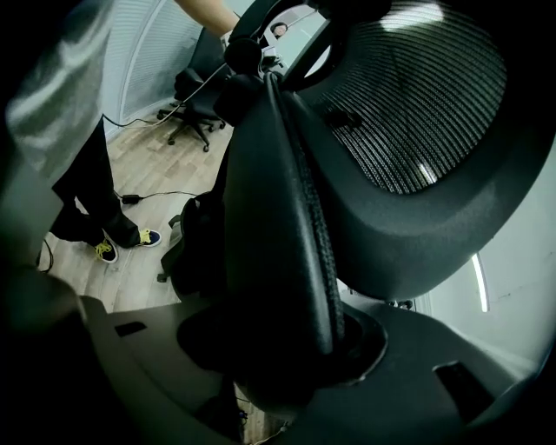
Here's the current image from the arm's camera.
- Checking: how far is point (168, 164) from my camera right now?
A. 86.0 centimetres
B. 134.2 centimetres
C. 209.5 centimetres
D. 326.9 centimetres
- A
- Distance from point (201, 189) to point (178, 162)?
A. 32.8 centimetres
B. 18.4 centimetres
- A
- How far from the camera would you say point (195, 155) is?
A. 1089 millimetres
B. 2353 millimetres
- A
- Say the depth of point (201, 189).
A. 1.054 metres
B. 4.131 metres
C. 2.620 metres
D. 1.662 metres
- A
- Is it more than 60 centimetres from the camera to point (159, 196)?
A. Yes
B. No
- A
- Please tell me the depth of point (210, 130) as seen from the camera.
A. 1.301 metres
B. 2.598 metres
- A
